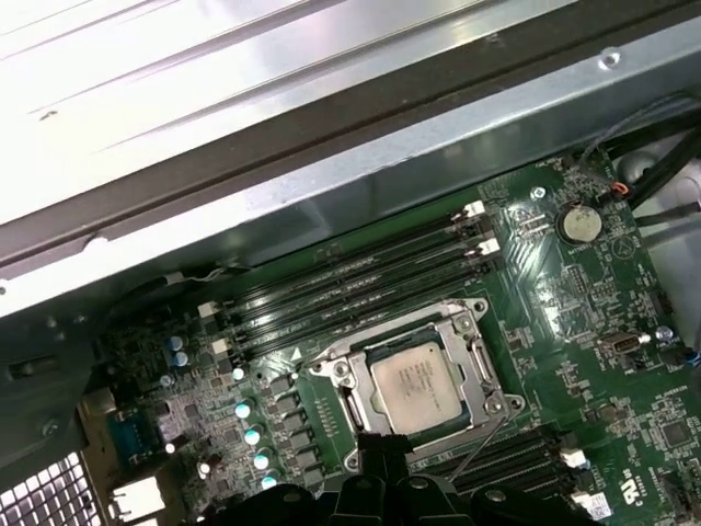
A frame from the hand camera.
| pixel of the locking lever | x=474, y=450 |
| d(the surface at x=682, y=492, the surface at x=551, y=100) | 23.9 cm |
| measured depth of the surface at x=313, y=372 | 23.7 cm |
